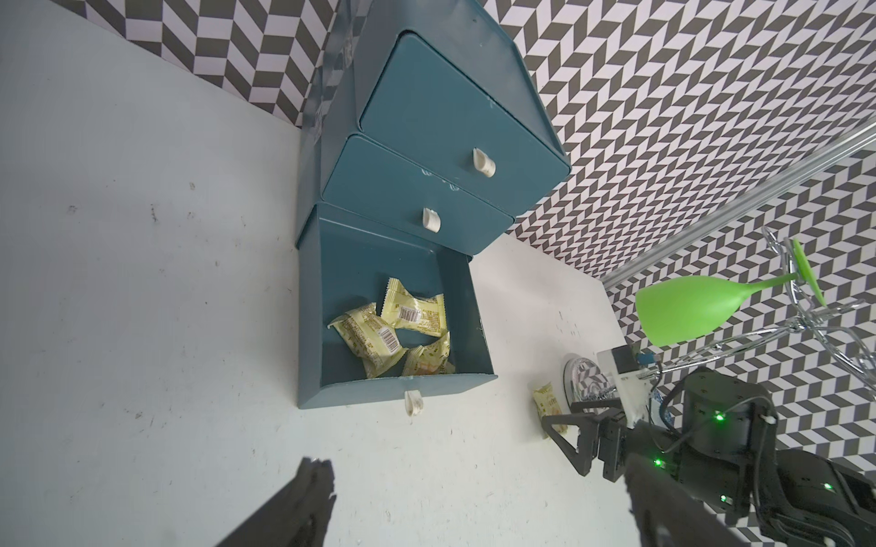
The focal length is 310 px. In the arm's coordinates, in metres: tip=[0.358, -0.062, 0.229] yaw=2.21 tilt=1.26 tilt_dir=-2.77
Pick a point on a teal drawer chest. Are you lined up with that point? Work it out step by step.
Teal drawer chest: at (433, 154)
Where the gripper would land if it went straight down: (271, 520)
Offset right in the picture ≈ 0.000 m
Offset up in the picture ≈ 0.223 m
Picture right, in the arm's axes = (cos(yaw), sin(yaw)) = (cos(2.21), sin(2.21)) = (-0.597, 0.803)
Picture up, in the arm's axes = (-sin(yaw), cos(yaw)) = (-0.803, -0.597)
Move = offset right * picture right + offset up * picture up = 0.000 * (-0.597, 0.803) + 0.223 * (-0.803, -0.597) = (-0.179, -0.133) m
Target = tip + move = (0.358, -0.062) + (-0.179, -0.133) = (0.179, -0.195) m
Distance to move = sqrt((-0.179)^2 + (-0.133)^2) = 0.223 m
Lined up (within 0.02 m)? 0.223 >= 0.02, so no
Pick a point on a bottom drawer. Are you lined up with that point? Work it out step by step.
Bottom drawer: at (354, 251)
Where the gripper would land if it went straight down: (271, 520)
Offset right in the picture ≈ 0.001 m
Offset up in the picture ≈ 0.252 m
Picture right, in the arm's axes = (cos(yaw), sin(yaw)) = (cos(2.21), sin(2.21)) = (-0.597, 0.803)
Picture up, in the arm's axes = (-sin(yaw), cos(yaw)) = (-0.803, -0.597)
Move = offset right * picture right + offset up * picture up = 0.001 * (-0.597, 0.803) + 0.252 * (-0.803, -0.597) = (-0.203, -0.150) m
Target = tip + move = (0.358, -0.062) + (-0.203, -0.150) = (0.155, -0.212) m
Distance to move = sqrt((-0.203)^2 + (-0.150)^2) = 0.252 m
Lined up (within 0.02 m)? 0.252 >= 0.02, so no
